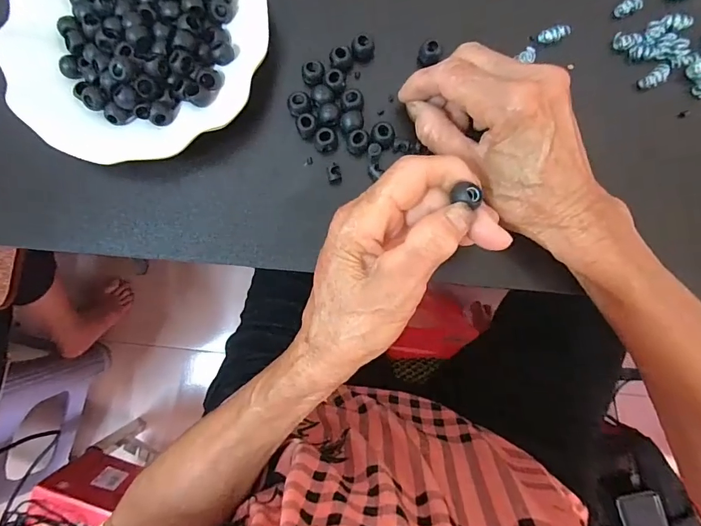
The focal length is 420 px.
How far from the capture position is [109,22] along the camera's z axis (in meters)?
0.25

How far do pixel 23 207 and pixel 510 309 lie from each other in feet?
2.10

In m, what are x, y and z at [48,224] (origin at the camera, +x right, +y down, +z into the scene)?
(-0.199, -0.026, 0.260)

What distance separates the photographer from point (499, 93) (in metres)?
0.21

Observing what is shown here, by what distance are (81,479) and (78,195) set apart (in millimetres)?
673

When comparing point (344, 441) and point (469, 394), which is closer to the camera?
point (344, 441)

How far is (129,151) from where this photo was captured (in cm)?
25.6

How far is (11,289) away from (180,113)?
401 millimetres

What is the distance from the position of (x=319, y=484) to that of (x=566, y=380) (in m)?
0.52

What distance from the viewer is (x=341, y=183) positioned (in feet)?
0.91

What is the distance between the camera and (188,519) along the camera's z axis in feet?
0.93

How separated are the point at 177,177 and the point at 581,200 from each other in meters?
0.24

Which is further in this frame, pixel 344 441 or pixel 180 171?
pixel 344 441

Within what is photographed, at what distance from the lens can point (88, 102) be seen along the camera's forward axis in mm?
251

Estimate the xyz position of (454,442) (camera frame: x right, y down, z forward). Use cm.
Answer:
(8.2, 14.2, 36.0)

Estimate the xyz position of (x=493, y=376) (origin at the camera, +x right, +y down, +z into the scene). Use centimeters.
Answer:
(21.7, 17.0, 68.7)

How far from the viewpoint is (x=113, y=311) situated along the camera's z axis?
3.379 ft

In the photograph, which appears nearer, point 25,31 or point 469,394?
point 25,31

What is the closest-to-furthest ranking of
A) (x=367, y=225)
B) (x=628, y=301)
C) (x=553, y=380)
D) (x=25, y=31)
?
(x=367, y=225) < (x=628, y=301) < (x=25, y=31) < (x=553, y=380)

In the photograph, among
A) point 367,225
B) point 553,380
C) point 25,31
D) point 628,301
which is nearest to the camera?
point 367,225

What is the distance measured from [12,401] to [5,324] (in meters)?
0.18

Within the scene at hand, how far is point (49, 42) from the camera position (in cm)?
25.9

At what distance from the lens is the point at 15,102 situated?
0.25m
